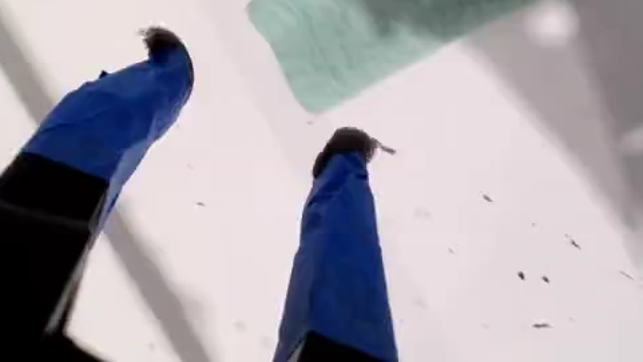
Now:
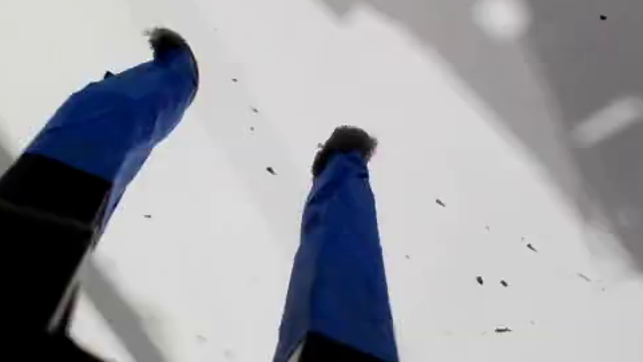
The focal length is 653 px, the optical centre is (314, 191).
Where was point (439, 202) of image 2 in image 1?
[485, 197]
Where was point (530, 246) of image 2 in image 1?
[573, 243]
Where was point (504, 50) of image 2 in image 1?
[556, 56]
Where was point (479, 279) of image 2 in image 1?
[520, 274]
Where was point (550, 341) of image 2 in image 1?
[587, 340]
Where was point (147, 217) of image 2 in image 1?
[198, 206]
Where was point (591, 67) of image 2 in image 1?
out of view
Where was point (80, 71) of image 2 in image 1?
hidden
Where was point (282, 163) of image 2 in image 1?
hidden
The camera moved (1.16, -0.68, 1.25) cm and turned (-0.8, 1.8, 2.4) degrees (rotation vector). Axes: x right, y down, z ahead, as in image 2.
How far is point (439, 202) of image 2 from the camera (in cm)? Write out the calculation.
Same point in image 1: (485, 197)
Lens distortion: small
With the camera's turn undone = (485, 197) rotated by (0.8, -1.8, -2.4) degrees = (463, 181)
Parallax in x = 463 − 439 = 24 px
Pixels from centre = 463 − 314 = 149 px
Depth = (focal length × move right − pixels from centre × move ahead) ÷ parallax = (653 × 1.16 − 149 × 1.25) ÷ 24 = (757.48 − 186.25) ÷ 24 = 571.23 ÷ 24 = 23.8 cm
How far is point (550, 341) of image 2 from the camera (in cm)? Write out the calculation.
Same point in image 1: (587, 340)
Lens distortion: small
With the camera's turn undone = (587, 340) rotated by (0.8, -1.8, -2.4) degrees = (568, 318)
Parallax in y = 318 − 341 = -23 px
Pixels from centre = 318 − 191 = 127 px
Depth = (focal length × move down − pixels from centre × move ahead) ÷ parallax = (653 × (-0.68) − 127 × 1.25) ÷ (-23) = (-444.04 − 158.75) ÷ (-23) = -602.79 ÷ (-23) = 26.2 cm
